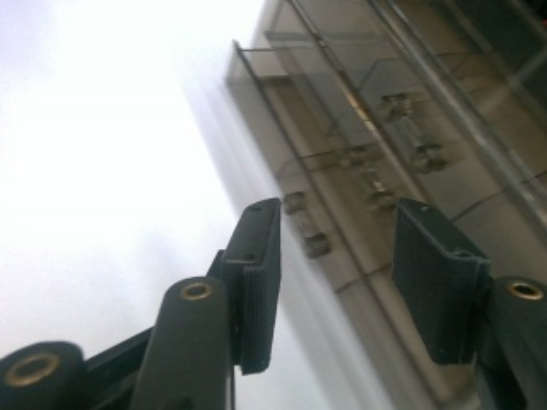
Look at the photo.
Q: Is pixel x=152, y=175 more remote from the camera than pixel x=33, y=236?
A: yes
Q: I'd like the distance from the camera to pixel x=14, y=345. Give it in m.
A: 0.142 metres or so.
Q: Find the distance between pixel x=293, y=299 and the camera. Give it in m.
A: About 0.183 metres from the camera.
